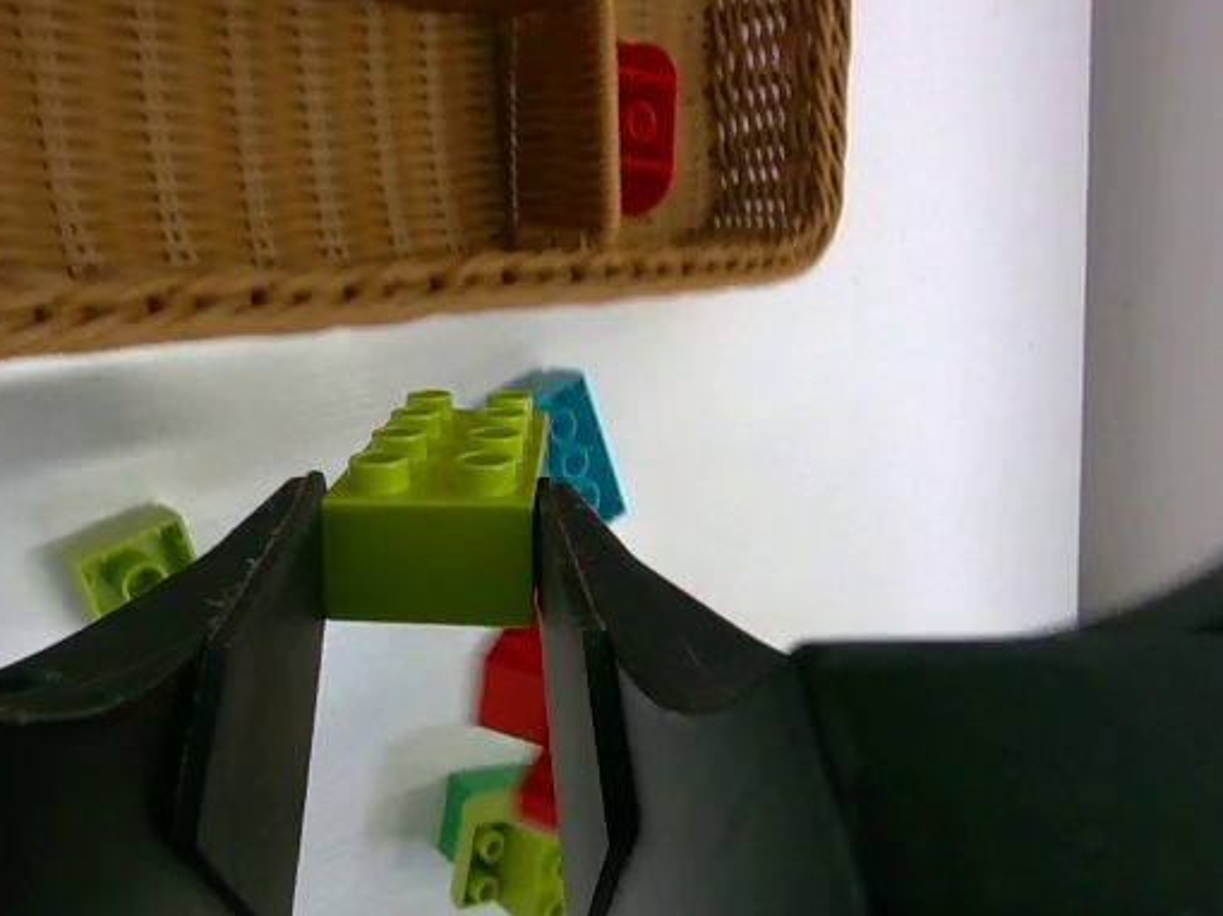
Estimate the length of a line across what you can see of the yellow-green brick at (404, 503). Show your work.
Actual size: about 3.0 cm
Edges: (324, 500), (530, 510)
Size in pixels = sqrt((530 - 324)^2 + (510 - 500)^2) = 206 px
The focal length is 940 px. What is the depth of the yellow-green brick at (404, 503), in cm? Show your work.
Depth = focal length * actual size / size in pixels = 940 * 3.0 / 206 = 13.7 cm
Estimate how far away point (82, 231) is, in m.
0.261
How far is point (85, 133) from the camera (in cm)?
25.9
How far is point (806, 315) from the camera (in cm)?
46.9
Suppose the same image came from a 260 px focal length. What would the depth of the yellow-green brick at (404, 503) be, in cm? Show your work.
Depth = focal length * actual size / size in pixels = 260 * 3.0 / 206 = 3.8 cm
